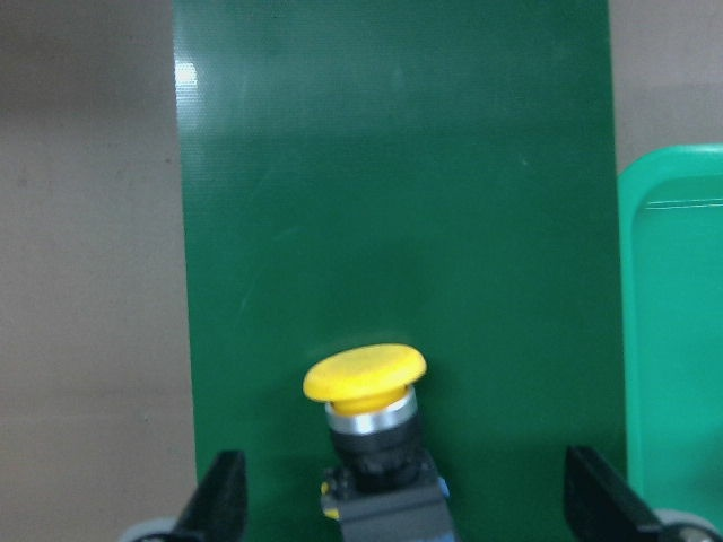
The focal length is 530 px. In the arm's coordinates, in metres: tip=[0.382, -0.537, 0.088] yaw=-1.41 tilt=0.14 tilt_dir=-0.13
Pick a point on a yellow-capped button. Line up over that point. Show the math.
Yellow-capped button: at (363, 378)
Spot straight below the gripper: (402, 460)
Offset right in the picture: about -0.012 m
Offset up in the picture: about 0.027 m
Picture right, in the arm's axes = (cos(yaw), sin(yaw)) = (cos(-1.41), sin(-1.41)) = (0.160, -0.987)
Picture up, in the arm's axes = (-sin(yaw), cos(yaw)) = (0.987, 0.160)
Move = offset right * picture right + offset up * picture up = -0.012 * (0.160, -0.987) + 0.027 * (0.987, 0.160) = (0.025, 0.016) m
New position = tip + move = (0.382, -0.537) + (0.025, 0.016) = (0.407, -0.521) m
Length of the move = sqrt(0.025^2 + 0.016^2) = 0.030 m
Lined up before the move (within 0.02 m)? 0.030 >= 0.02, so no
